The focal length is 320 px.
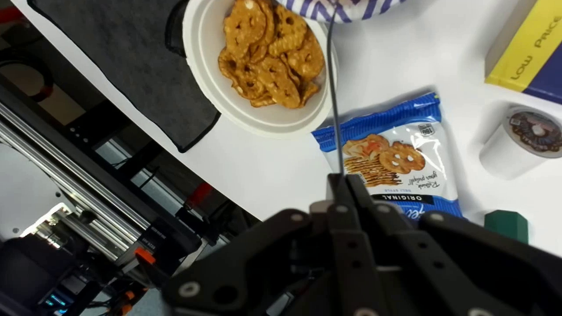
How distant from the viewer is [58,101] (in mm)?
2038

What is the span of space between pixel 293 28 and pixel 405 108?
0.413ft

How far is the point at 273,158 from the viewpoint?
0.450m

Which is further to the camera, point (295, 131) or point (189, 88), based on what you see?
point (189, 88)

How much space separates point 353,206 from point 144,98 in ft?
1.493

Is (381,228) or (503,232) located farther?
(503,232)

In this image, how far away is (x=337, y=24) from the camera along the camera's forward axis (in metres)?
0.288

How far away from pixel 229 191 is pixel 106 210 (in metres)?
0.212

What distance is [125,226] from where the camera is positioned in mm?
562

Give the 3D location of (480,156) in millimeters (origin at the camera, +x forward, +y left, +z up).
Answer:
(285, -174, 2)

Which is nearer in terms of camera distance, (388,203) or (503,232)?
(388,203)

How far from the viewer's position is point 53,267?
0.686 metres

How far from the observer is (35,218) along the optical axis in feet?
1.792

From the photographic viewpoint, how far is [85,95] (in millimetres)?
2084

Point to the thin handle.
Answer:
[332,84]

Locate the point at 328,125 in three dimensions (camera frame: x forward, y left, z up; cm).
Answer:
(36.6, -5.1, 3.8)

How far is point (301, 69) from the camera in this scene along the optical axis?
30.0 cm

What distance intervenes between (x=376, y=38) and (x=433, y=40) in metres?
0.046
